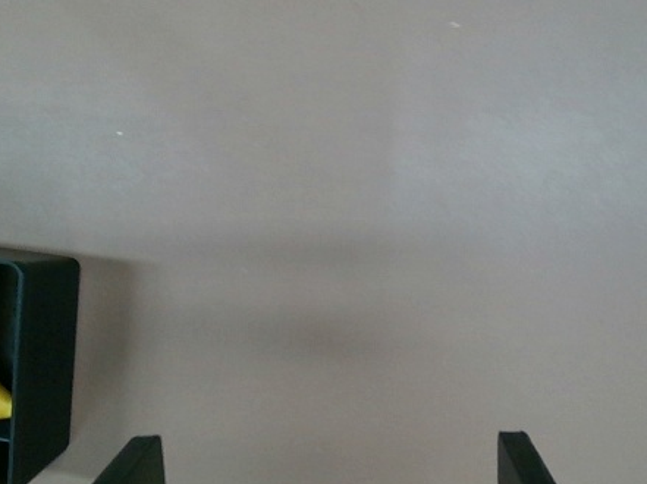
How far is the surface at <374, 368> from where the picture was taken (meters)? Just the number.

0.583

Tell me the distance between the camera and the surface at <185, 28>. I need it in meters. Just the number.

0.594

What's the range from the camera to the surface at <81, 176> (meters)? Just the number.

0.633

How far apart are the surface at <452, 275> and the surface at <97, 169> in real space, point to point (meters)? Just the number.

0.393

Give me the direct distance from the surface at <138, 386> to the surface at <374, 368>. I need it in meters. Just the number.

0.263

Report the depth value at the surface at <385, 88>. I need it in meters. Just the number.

0.557

